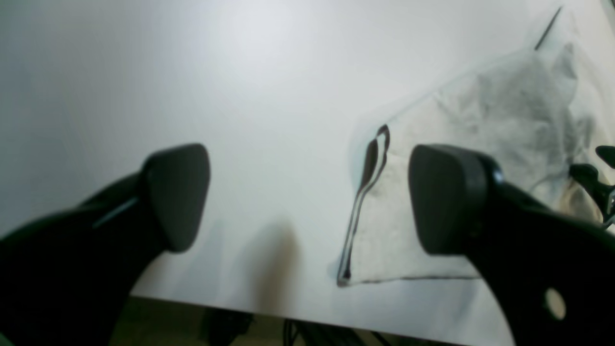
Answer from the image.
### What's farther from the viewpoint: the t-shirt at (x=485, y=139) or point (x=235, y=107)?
The t-shirt at (x=485, y=139)

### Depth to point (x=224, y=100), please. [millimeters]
Approx. 170 mm

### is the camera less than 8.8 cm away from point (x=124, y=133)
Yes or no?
No

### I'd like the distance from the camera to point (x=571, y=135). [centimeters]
Approx. 36.0 cm

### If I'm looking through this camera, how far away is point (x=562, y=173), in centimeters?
Approx. 34.5 cm

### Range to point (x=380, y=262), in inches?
Approx. 9.7 in

